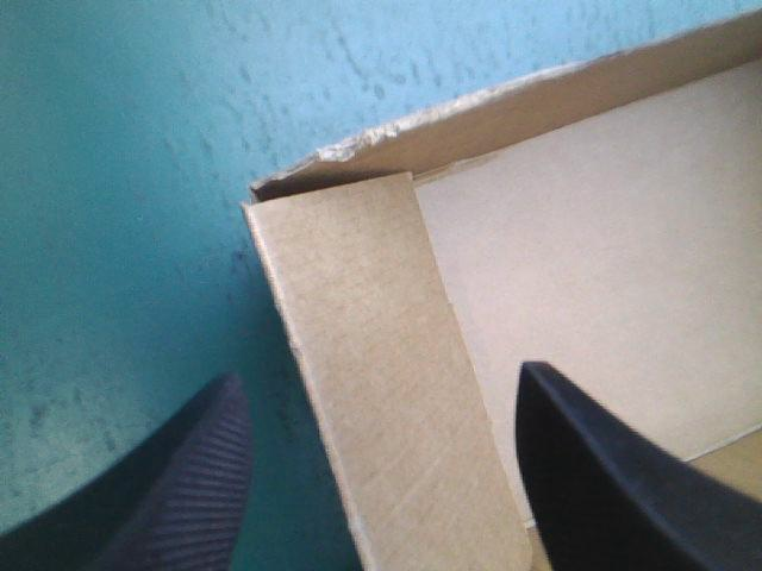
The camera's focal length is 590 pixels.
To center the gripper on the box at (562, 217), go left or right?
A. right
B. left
A
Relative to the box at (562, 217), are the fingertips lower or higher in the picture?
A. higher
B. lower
B
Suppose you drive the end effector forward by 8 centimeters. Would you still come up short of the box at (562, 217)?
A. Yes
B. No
A
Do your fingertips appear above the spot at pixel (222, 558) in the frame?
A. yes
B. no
A
